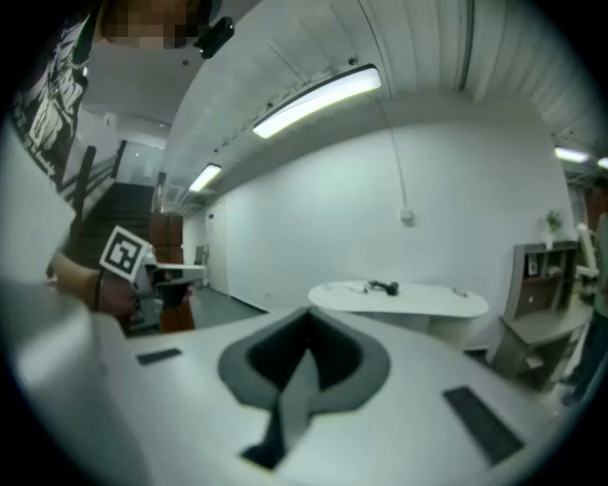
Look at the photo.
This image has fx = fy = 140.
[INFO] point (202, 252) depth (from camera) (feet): 10.6
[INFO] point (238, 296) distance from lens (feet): 8.0
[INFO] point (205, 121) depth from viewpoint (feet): 4.0
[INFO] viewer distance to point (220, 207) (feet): 9.3
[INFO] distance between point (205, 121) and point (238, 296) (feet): 9.1
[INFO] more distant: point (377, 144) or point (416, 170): point (377, 144)
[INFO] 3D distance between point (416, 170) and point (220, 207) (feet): 11.1
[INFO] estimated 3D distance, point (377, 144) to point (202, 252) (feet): 13.7
